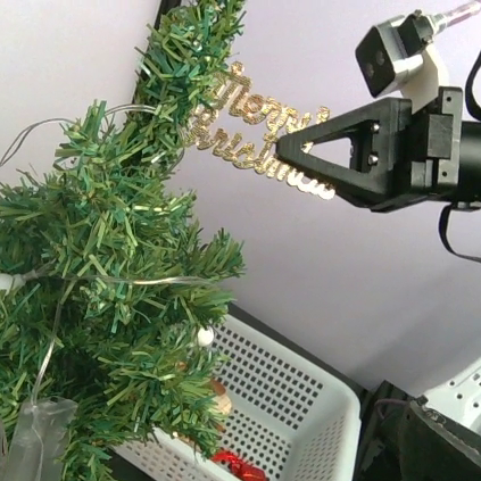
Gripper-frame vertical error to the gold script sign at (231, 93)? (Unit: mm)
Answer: It's 52 millimeters up in the gripper's frame.
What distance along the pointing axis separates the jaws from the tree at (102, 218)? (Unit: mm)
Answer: About 116 millimeters, forward only.
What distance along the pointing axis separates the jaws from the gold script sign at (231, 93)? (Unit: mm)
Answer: About 261 millimeters, forward only.
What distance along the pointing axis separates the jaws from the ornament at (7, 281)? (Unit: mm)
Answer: About 139 millimeters, forward only.
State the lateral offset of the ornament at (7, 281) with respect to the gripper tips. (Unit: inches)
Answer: Maybe 4 inches left.
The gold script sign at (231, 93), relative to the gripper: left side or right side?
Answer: The gold script sign at (231, 93)? right.
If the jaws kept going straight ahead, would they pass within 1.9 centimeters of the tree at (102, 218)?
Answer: No
